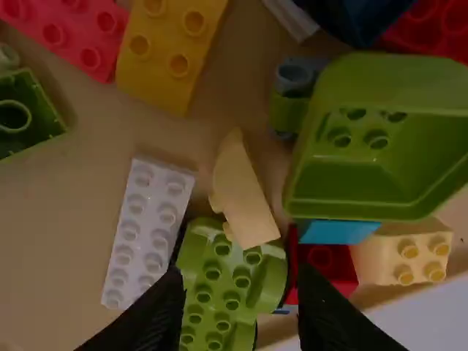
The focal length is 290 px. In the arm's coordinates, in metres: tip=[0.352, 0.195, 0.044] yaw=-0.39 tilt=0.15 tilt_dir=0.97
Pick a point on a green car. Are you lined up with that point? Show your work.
Green car: at (208, 274)
Spot straight below the gripper: (239, 231)
Error right in the picture ≈ -0.016 m
Error up in the picture ≈ -0.030 m
Picture right, in the arm's axes = (cos(yaw), sin(yaw)) = (cos(-0.39), sin(-0.39)) = (0.925, -0.380)
Picture up, in the arm's axes = (-sin(yaw), cos(yaw)) = (0.380, 0.925)
Move = error right · picture right + error up · picture up = -0.016 · (0.925, -0.380) + (-0.030) · (0.380, 0.925) = (-0.026, -0.022) m
Goal = tip + move = (0.352, 0.195) + (-0.026, -0.022) = (0.326, 0.173) m
Distance to move = √((-0.026)² + (-0.022)²) = 0.034 m
Lined up (within 0.02 m)? 0.034 ≥ 0.02, so no
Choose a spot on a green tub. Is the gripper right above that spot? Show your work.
Green tub: at (380, 81)
Spot straight below the gripper: (239, 231)
Error right in the picture ≈ 0.041 m
Error up in the picture ≈ 0.063 m
Picture right, in the arm's axes = (cos(yaw), sin(yaw)) = (cos(-0.39), sin(-0.39)) = (0.925, -0.380)
Picture up, in the arm's axes = (-sin(yaw), cos(yaw)) = (0.380, 0.925)
Move = error right · picture right + error up · picture up = 0.041 · (0.925, -0.380) + 0.063 · (0.380, 0.925) = (0.062, 0.043) m
Goal = tip + move = (0.352, 0.195) + (0.062, 0.043) = (0.414, 0.238) m
Distance to move = √(0.062² + 0.043²) = 0.075 m
Lined up (within 0.02 m)? 0.075 ≥ 0.02, so no
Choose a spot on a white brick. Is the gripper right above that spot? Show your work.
White brick: at (147, 234)
Spot straight below the gripper: (239, 231)
Error right in the picture ≈ -0.049 m
Error up in the picture ≈ -0.013 m
Picture right, in the arm's axes = (cos(yaw), sin(yaw)) = (cos(-0.39), sin(-0.39)) = (0.925, -0.380)
Picture up, in the arm's axes = (-sin(yaw), cos(yaw)) = (0.380, 0.925)
Move = error right · picture right + error up · picture up = -0.049 · (0.925, -0.380) + (-0.013) · (0.380, 0.925) = (-0.050, 0.007) m
Goal = tip + move = (0.352, 0.195) + (-0.050, 0.007) = (0.302, 0.202) m
Distance to move = √((-0.050)² + 0.007²) = 0.050 m
Lined up (within 0.02 m)? 0.050 ≥ 0.02, so no
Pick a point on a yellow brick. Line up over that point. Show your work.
Yellow brick: at (172, 51)
Spot straight below the gripper: (239, 231)
Error right in the picture ≈ -0.025 m
Error up in the picture ≈ 0.075 m
Picture right, in the arm's axes = (cos(yaw), sin(yaw)) = (cos(-0.39), sin(-0.39)) = (0.925, -0.380)
Picture up, in the arm's axes = (-sin(yaw), cos(yaw)) = (0.380, 0.925)
Move = error right · picture right + error up · picture up = -0.025 · (0.925, -0.380) + 0.075 · (0.380, 0.925) = (0.005, 0.079) m
Goal = tip + move = (0.352, 0.195) + (0.005, 0.079) = (0.357, 0.274) m
Distance to move = √(0.005² + 0.079²) = 0.079 m
Lined up before moving (within 0.02 m)? 0.079 ≥ 0.02, so no
